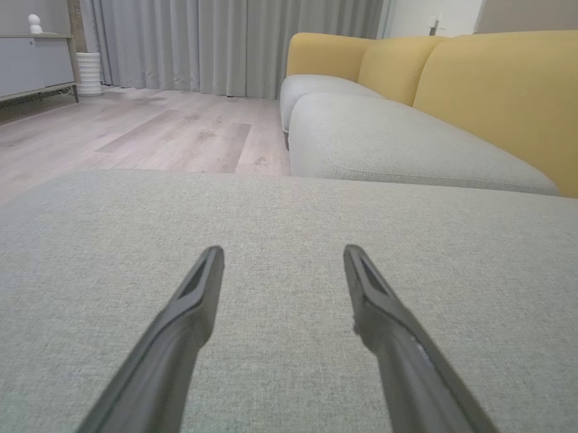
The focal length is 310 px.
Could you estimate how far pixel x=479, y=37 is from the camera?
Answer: approx. 1.23 m
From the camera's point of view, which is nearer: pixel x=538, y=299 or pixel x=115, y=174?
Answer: pixel x=538, y=299
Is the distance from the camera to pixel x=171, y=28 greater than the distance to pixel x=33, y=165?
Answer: yes
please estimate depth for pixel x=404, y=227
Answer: approx. 0.32 m
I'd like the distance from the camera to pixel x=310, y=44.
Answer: approx. 2.58 m
